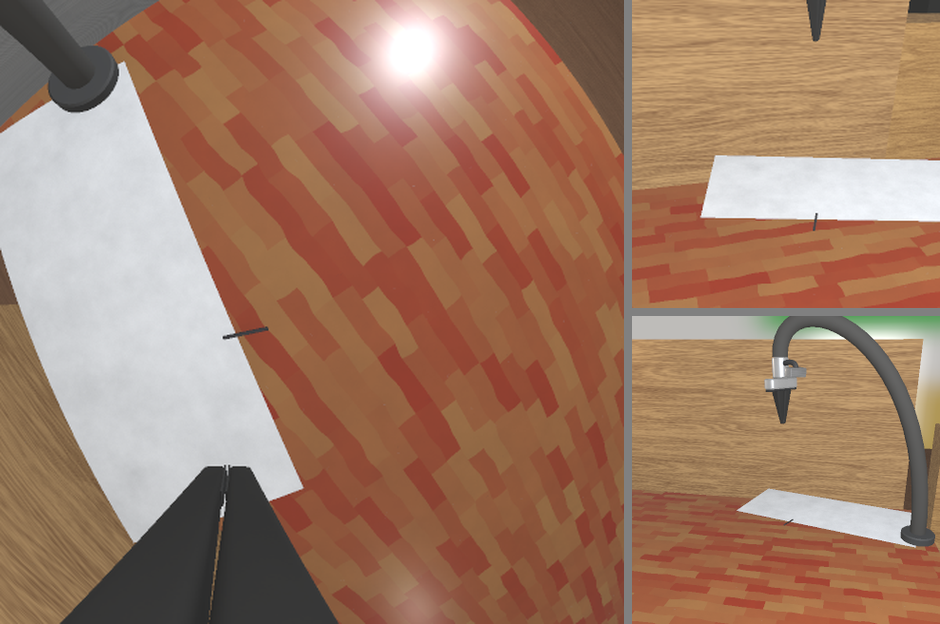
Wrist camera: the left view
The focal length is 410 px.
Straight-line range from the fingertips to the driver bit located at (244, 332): 30.0 cm.
